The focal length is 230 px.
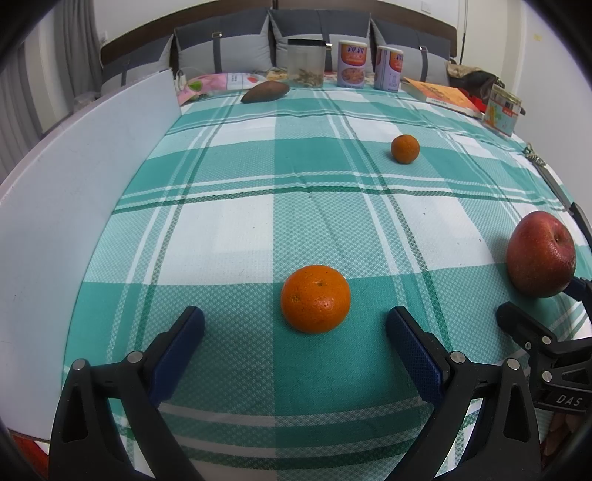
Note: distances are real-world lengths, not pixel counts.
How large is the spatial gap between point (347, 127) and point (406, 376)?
0.893 ft

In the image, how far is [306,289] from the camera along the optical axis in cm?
9.7

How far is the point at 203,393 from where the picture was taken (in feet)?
0.284

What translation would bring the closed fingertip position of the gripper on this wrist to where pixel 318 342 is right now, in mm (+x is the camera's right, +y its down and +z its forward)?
(12, 13, -27)

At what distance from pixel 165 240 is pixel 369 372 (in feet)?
0.507

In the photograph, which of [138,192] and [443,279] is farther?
[138,192]

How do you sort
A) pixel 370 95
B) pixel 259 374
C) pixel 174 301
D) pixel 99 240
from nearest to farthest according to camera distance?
pixel 259 374
pixel 174 301
pixel 99 240
pixel 370 95

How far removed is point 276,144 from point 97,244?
20.6 cm

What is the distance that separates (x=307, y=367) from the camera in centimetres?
9.6

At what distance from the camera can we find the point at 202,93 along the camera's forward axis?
1.269 ft

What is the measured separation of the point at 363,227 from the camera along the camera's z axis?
0.150 metres

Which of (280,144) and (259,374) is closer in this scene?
(259,374)

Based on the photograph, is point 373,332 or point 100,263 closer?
point 373,332

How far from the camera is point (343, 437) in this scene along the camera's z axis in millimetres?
73

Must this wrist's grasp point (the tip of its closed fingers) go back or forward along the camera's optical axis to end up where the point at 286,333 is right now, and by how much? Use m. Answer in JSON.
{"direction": "back", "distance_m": 0.023}

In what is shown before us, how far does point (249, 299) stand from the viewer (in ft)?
0.393

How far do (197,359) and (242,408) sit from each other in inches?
1.33

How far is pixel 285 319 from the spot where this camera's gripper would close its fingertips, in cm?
2.8

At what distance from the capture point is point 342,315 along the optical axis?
97mm

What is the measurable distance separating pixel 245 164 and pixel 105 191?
144mm

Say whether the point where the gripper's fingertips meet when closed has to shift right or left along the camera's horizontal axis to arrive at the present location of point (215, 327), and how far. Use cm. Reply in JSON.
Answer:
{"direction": "left", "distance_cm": 4.1}

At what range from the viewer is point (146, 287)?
0.407 feet

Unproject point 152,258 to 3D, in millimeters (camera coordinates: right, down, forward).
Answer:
(-98, 10, 138)

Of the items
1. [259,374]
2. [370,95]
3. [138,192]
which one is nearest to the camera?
[259,374]

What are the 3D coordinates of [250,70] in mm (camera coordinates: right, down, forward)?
(-231, -939, 951)

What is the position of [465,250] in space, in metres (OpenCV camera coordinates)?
(0.128, 0.004, 0.135)

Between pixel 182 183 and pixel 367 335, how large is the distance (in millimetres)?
196
